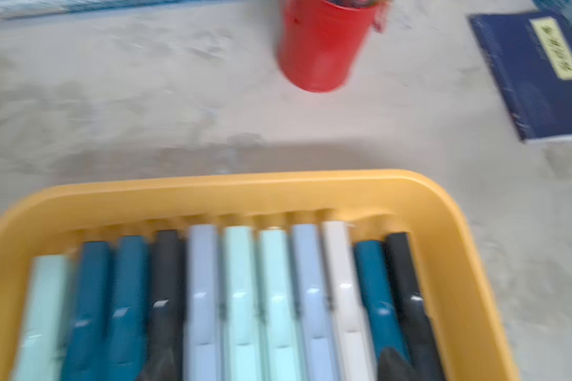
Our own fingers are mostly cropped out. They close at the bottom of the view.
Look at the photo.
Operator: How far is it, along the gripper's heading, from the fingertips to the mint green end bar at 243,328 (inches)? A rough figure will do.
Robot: about 5 in
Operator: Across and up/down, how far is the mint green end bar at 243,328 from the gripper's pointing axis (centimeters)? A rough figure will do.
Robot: left: 3 cm, then down: 13 cm
